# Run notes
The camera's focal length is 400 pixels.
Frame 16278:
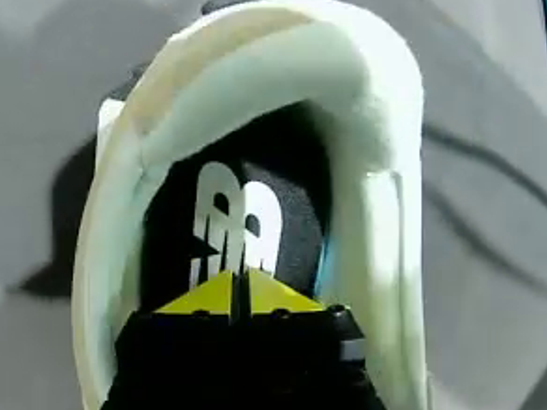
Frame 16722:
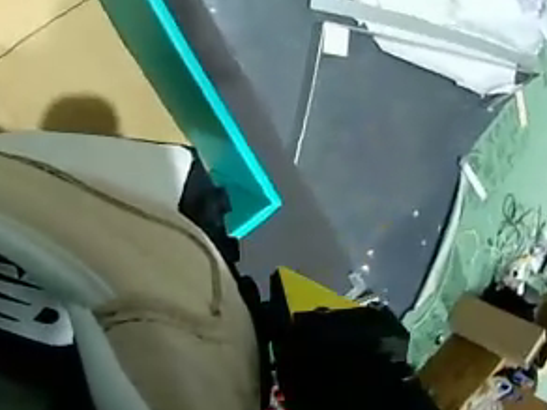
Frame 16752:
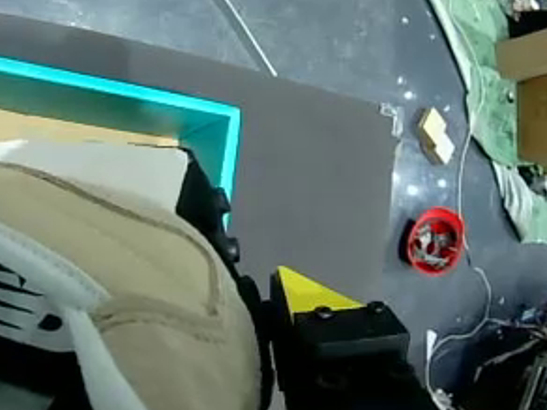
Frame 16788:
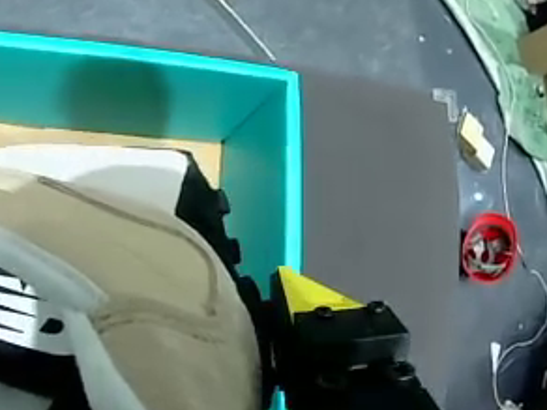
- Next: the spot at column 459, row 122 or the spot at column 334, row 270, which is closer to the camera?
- The spot at column 334, row 270.
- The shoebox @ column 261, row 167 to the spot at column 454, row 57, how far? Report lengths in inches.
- Roughly 64.7 in.
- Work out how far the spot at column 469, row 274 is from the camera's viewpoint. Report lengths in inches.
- Roughly 53.4 in.
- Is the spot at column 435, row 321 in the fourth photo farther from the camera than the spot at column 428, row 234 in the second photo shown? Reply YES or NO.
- NO.
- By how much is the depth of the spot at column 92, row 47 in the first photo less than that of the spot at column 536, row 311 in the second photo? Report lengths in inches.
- 76.9 in.
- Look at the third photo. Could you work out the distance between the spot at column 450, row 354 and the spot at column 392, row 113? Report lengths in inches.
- Roughly 69.2 in.
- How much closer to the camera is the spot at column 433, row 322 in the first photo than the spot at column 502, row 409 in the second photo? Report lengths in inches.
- 65.5 in.
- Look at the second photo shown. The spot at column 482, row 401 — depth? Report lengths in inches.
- Roughly 74.5 in.
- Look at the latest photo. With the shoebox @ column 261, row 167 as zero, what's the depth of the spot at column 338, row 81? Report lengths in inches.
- Roughly 6.1 in.
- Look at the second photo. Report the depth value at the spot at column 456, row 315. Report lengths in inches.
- Roughly 81.8 in.
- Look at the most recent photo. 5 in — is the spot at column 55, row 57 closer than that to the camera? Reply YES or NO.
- NO.
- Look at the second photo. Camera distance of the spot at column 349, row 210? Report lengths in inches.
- Roughly 59.9 in.
